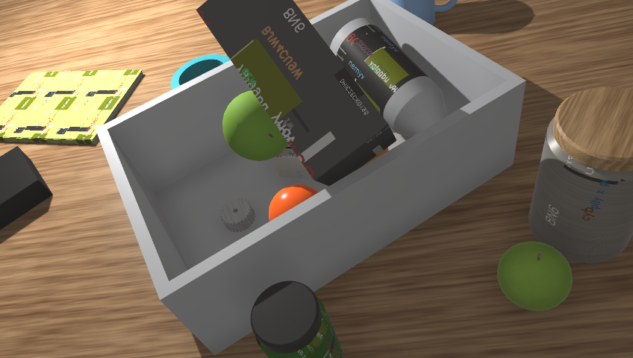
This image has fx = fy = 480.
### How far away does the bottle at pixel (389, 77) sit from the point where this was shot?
Roughly 51.8 cm.

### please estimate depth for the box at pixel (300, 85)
Roughly 41.3 cm.

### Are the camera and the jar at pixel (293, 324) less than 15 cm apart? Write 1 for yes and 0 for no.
0

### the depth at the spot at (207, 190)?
Roughly 60.7 cm.

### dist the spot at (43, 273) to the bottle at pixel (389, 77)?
Roughly 47.1 cm.

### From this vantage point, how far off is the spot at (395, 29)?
Roughly 58.8 cm.

